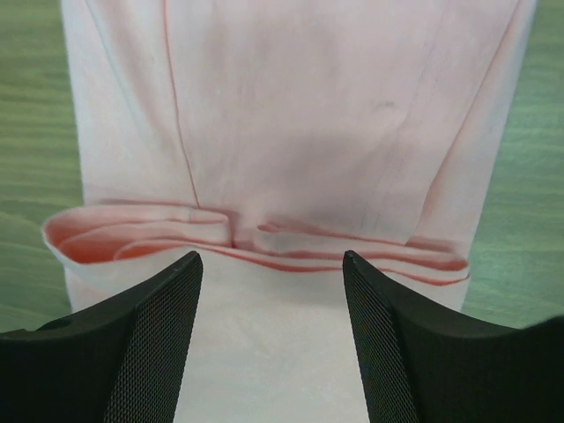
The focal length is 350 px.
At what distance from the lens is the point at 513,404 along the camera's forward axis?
0.04 m

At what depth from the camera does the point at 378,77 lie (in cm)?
17.0

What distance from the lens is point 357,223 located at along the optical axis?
7.64 inches

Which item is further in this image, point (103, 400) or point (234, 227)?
point (234, 227)

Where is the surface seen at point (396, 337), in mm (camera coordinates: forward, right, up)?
(80, 26, -29)

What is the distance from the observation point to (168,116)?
0.653ft

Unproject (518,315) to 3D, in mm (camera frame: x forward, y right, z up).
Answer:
(190, 130, -56)

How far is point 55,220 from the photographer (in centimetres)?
21.0

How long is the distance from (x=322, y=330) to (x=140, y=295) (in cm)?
14.8

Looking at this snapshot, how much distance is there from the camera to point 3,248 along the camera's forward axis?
0.26 m

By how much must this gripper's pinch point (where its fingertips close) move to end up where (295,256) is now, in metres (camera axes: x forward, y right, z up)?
(0.054, 0.013, -0.005)

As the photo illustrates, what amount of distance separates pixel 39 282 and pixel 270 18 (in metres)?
0.25

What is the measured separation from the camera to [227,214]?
20.9cm

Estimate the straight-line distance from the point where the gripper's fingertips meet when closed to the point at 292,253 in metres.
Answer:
0.05

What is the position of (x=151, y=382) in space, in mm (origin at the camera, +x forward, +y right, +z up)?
(94, -37, -47)

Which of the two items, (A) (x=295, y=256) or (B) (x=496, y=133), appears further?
(A) (x=295, y=256)

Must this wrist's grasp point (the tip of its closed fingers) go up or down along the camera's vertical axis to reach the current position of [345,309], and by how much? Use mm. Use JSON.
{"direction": "down", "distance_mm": 39}

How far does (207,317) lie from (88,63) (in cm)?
17.2

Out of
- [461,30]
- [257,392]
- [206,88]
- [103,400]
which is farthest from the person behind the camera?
[257,392]

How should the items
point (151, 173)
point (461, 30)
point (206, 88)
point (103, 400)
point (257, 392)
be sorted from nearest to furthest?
point (103, 400)
point (461, 30)
point (206, 88)
point (151, 173)
point (257, 392)

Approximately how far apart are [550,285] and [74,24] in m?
0.30

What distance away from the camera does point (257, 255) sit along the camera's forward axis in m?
0.20

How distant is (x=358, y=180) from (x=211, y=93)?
3.68 inches

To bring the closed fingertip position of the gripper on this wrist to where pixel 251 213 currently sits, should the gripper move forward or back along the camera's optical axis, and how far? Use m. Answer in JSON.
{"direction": "forward", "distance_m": 0.057}

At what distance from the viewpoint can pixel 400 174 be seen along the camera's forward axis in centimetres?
18.1

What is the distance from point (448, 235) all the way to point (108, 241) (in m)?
0.20
